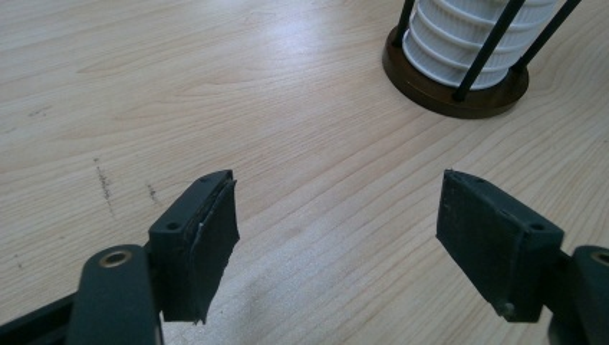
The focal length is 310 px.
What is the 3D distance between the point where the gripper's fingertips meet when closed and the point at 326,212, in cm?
5.8

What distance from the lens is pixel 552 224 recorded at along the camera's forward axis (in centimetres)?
6.7

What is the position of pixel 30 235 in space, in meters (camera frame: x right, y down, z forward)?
(-0.134, 0.031, 0.151)

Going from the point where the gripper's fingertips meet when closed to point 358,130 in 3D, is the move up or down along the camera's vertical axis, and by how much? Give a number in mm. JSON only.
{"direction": "up", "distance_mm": 35}

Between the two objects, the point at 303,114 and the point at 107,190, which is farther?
the point at 303,114

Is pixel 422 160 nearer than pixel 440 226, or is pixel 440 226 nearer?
pixel 440 226

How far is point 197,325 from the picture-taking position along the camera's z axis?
0.136m

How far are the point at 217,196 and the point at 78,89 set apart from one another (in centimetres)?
18.2

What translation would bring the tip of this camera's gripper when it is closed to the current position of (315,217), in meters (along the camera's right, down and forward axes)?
(-0.004, 0.017, 0.054)

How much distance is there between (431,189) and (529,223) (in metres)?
0.117

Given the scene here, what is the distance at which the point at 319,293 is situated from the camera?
147 mm

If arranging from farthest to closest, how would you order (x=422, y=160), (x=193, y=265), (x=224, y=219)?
(x=422, y=160)
(x=224, y=219)
(x=193, y=265)

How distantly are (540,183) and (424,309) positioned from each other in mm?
115

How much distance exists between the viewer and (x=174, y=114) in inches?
7.83

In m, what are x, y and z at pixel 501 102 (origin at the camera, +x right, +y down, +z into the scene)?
(0.135, -0.048, 0.212)

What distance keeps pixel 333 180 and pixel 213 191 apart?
104 mm

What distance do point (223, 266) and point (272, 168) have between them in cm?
9.7

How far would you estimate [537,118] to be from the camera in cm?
22.1

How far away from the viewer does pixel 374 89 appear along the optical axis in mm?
224

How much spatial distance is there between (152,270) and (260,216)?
100 mm

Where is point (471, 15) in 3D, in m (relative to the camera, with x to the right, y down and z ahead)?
(0.095, -0.090, 0.176)

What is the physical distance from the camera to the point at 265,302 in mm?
143

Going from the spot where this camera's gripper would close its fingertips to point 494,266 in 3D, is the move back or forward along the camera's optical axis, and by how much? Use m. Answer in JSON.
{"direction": "back", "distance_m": 0.039}

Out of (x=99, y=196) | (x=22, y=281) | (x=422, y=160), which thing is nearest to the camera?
(x=22, y=281)

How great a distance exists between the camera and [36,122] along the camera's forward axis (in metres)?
0.187

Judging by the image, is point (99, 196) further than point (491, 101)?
No

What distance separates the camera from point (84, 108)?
0.644 feet
